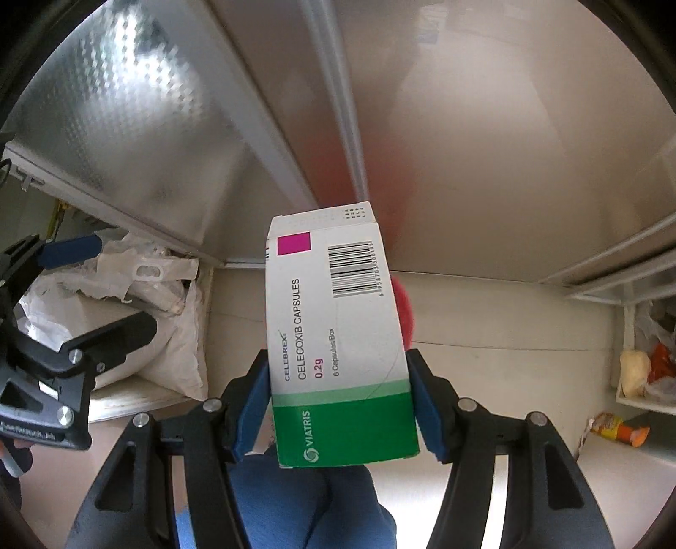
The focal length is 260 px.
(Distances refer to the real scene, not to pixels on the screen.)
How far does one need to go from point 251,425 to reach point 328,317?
5.2 cm

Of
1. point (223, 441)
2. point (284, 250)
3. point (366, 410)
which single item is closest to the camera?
point (223, 441)

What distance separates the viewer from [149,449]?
47 millimetres

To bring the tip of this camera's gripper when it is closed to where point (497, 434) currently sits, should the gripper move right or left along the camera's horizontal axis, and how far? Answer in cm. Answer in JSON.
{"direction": "right", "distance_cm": 4.8}

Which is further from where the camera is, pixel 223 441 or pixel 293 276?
pixel 293 276

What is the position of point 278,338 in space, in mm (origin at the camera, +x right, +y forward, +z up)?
(-24, 103, -20)

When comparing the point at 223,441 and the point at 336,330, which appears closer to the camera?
the point at 223,441

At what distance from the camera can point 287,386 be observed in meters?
0.10

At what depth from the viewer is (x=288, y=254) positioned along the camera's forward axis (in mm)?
121

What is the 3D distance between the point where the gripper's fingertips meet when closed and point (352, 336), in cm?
3.4

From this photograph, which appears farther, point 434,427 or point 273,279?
point 273,279

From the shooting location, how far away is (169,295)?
521 mm

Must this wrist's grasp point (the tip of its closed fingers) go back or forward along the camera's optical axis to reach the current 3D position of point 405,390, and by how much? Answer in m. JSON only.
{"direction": "back", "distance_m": 0.039}

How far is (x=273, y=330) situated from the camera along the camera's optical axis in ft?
0.34

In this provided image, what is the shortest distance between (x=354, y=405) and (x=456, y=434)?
0.132 ft

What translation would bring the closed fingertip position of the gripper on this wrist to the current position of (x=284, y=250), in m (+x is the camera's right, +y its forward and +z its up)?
(-0.027, -0.006, 0.055)

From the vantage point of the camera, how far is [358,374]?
9.4 centimetres

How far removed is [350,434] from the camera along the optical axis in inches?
3.36

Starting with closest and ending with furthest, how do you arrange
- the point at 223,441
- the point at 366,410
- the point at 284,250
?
the point at 223,441
the point at 366,410
the point at 284,250

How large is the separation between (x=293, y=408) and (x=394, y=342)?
0.05 meters

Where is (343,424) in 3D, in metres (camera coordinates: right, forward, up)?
(0.002, 0.087, -0.051)

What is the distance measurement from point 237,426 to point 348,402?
0.04 m

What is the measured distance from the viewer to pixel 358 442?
8.3 centimetres

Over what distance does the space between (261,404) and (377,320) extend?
56mm

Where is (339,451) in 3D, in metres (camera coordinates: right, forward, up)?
(0.001, 0.082, -0.060)

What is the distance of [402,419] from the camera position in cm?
8.5

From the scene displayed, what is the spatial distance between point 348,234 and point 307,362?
6.3 centimetres
